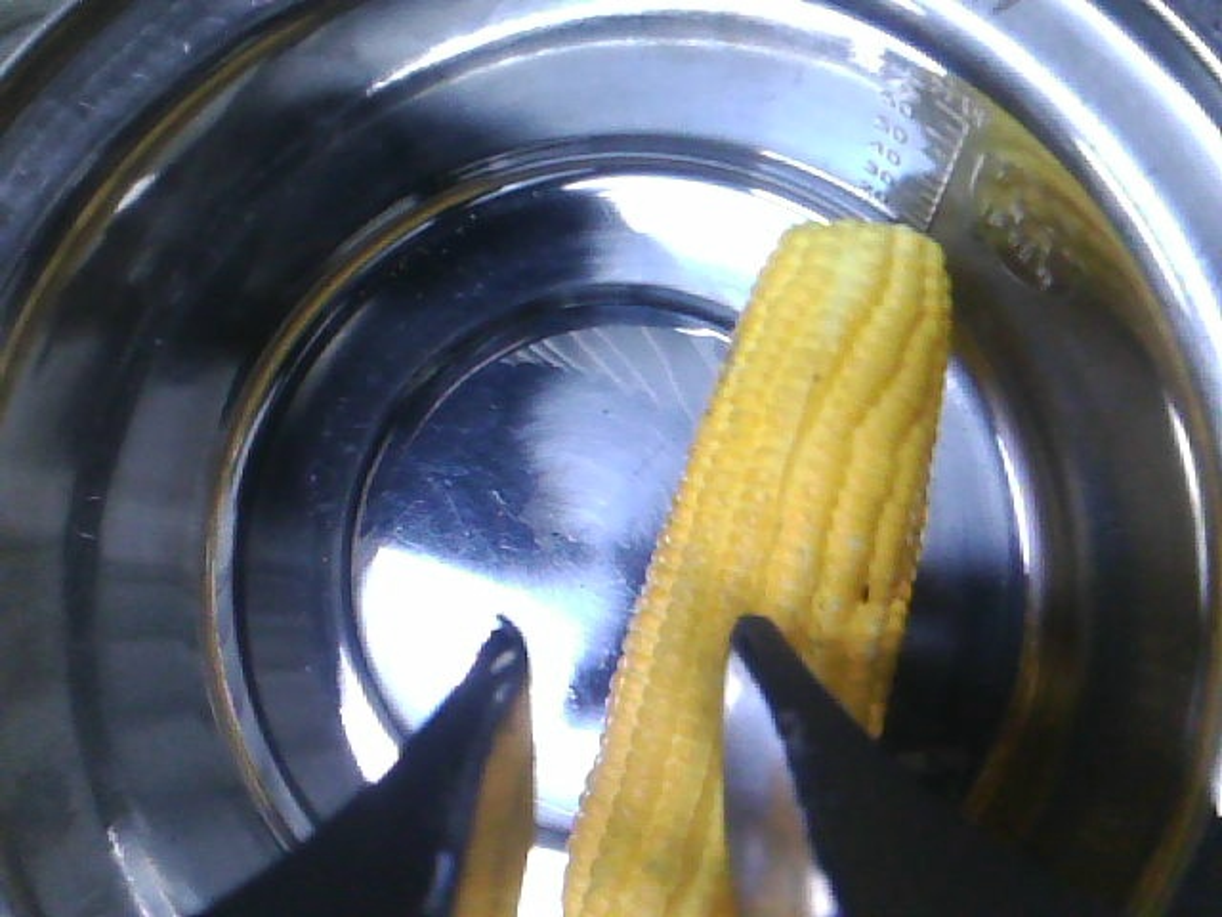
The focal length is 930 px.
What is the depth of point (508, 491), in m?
0.229
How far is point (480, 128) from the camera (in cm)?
21.2
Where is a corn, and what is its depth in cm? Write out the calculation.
Pixel: (795, 524)
Opposite edges: (655, 550), (904, 617)
Span in pixels = √((904 − 655)² + (617 − 550)²) = 258 px
Actual span ≈ 4.3 cm
Depth = focal length × actual span / span in pixels = 930 × 4.3 / 258 = 15.5 cm
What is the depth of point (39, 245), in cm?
17.2
